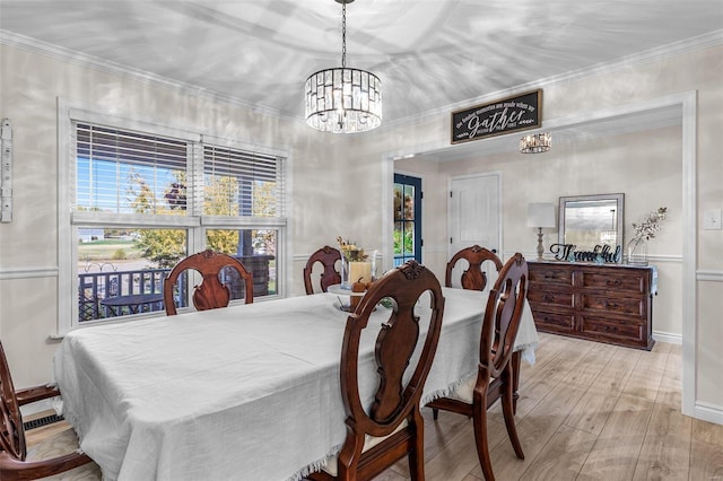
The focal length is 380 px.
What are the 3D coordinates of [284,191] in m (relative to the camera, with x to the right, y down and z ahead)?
(-0.80, -0.51, 3.95)

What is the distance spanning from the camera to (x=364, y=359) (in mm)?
1267

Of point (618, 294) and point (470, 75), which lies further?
point (618, 294)

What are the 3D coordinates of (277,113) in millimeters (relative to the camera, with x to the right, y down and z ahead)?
(-837, -1264, 3824)

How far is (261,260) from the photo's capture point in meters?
3.85

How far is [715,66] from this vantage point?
95.0 inches

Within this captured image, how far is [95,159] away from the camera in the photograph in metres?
2.83

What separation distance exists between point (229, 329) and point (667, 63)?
3.18 meters

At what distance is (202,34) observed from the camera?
2.40 meters

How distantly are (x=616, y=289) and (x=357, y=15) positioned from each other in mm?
3685

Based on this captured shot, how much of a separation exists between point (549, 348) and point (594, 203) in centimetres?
186

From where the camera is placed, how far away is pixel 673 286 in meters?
4.05

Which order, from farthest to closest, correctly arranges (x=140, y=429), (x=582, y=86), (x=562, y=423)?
(x=582, y=86)
(x=562, y=423)
(x=140, y=429)

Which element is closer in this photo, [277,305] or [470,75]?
[277,305]

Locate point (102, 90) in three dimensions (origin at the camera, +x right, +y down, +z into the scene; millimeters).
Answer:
(-1881, -1086, 2789)

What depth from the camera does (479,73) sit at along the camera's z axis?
9.73ft

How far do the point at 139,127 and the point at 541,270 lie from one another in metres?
4.29

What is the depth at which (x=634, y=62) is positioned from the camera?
268 cm

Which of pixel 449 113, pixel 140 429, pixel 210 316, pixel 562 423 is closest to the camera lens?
pixel 140 429

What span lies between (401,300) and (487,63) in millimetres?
2342

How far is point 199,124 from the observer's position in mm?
3314

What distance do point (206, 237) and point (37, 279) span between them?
120 centimetres
